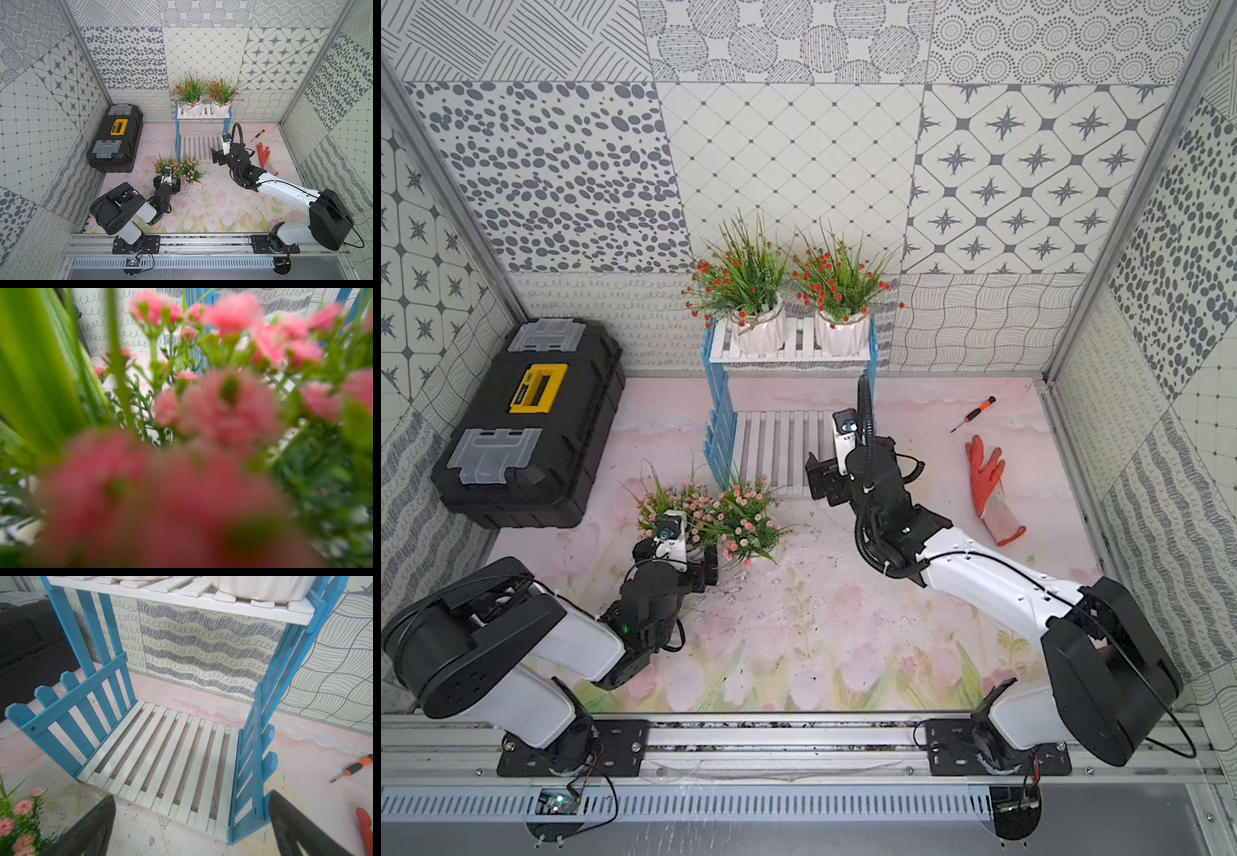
The small two-tier rack at (162,760) sits 9 inches from the gripper's fingertips.
